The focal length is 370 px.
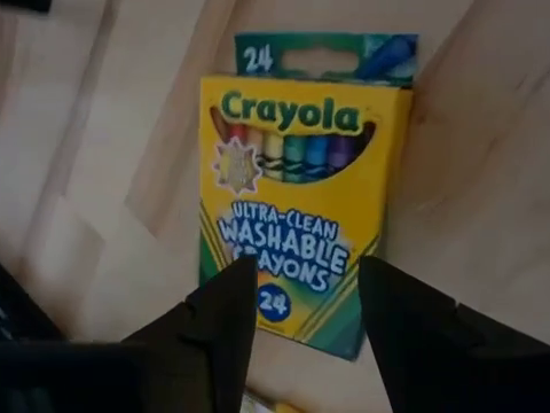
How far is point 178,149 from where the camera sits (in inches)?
7.21

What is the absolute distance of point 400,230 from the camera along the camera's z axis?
14.3 cm

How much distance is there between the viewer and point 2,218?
0.892 ft

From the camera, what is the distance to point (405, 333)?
0.076 meters

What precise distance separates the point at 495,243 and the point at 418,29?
79mm

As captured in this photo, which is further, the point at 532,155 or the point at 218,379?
the point at 532,155

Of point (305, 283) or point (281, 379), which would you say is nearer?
point (305, 283)

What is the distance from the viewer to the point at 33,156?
0.238 meters

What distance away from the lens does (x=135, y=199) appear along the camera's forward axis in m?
0.205

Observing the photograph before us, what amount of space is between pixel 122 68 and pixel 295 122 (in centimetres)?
11.4

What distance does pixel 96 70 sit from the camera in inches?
7.70

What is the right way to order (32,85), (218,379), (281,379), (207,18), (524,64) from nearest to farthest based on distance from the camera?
1. (218,379)
2. (524,64)
3. (207,18)
4. (281,379)
5. (32,85)

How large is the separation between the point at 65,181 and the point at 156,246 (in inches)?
3.01

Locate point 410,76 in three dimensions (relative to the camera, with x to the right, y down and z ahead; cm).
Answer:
(4.7, -4.5, 12.8)

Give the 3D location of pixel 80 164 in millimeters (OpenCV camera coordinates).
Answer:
(-114, -25, 219)

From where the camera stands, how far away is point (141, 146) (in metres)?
0.194

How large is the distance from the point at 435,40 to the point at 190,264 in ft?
0.495

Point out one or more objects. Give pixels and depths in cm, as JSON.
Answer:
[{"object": "yellow-green crayon box", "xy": [298, 194], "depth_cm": 12.9}, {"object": "wooden table", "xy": [505, 172], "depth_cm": 12.3}]
